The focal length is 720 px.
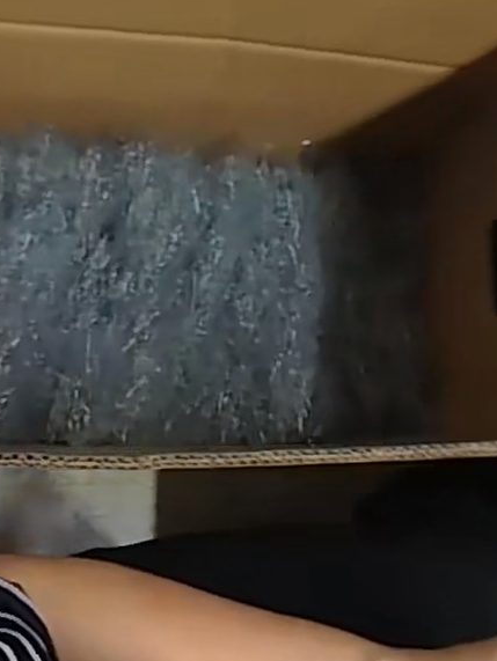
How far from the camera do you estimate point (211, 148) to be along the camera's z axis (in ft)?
2.51

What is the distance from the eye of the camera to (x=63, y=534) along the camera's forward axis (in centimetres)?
101.1

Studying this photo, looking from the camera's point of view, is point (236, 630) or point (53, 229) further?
point (53, 229)

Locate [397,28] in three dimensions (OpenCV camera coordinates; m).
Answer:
(0.109, -0.225, 0.548)

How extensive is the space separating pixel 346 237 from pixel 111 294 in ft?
0.83

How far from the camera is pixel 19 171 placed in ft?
2.24

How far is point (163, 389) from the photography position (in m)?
0.71

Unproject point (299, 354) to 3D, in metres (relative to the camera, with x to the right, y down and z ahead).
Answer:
(0.048, 0.025, 0.723)

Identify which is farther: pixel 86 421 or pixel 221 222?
pixel 221 222

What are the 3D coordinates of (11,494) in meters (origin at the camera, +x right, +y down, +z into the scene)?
(-0.345, 0.238, 1.007)

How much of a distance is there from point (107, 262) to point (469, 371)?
14.22 inches

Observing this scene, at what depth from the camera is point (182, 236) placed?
72.7 cm

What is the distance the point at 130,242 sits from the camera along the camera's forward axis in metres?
0.71

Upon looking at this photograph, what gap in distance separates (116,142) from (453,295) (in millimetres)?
366

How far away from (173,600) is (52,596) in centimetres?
6.6

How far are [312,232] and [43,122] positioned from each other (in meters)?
0.30

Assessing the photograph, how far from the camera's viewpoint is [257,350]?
73.2cm

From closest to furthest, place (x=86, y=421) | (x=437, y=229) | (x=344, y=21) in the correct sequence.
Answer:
1. (x=344, y=21)
2. (x=86, y=421)
3. (x=437, y=229)

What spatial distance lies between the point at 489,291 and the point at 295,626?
39.9 centimetres

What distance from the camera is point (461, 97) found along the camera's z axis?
0.70 m

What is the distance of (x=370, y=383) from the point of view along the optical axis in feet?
2.43

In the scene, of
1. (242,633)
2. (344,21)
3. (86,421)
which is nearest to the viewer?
(242,633)
